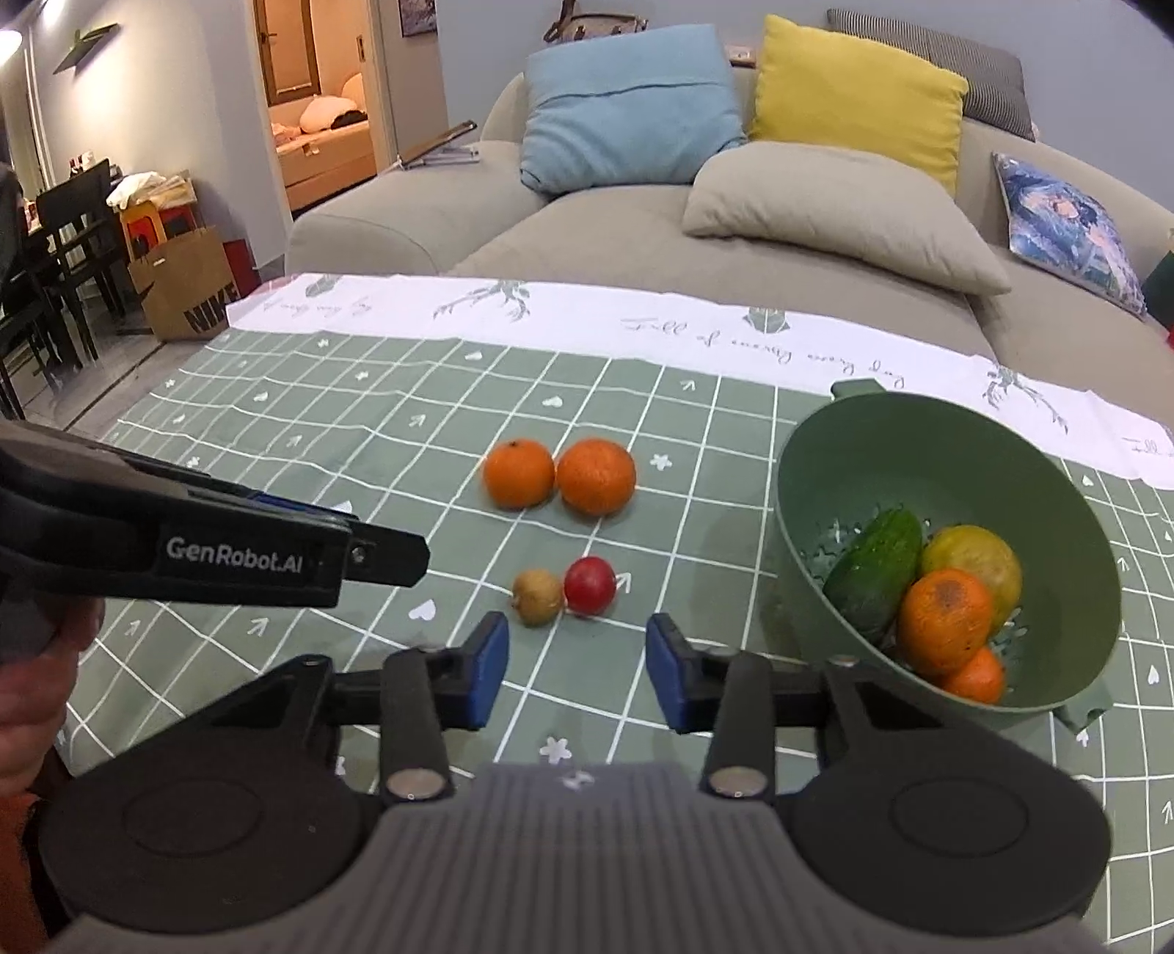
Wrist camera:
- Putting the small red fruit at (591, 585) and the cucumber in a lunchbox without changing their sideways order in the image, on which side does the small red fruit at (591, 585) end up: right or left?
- Left
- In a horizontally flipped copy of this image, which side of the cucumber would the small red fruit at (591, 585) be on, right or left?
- Right
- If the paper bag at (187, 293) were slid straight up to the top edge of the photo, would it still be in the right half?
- No
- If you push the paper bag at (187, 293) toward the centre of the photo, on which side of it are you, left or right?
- Left
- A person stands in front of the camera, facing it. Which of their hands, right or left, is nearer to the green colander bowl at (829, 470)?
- Left
